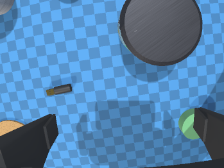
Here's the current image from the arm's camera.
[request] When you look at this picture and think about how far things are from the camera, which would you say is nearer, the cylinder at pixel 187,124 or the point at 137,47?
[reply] The point at 137,47 is in front.
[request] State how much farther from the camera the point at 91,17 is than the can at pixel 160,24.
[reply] 10.4cm behind.
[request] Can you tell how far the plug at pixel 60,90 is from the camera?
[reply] It's about 28.1cm away.
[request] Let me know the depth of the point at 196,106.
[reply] Looks like 29.8cm.
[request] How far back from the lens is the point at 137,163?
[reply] Maybe 32.1cm.
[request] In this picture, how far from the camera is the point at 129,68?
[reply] It's 28.6cm away.
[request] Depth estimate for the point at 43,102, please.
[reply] Around 29.9cm.
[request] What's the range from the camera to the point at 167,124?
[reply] The depth is 30.5cm.
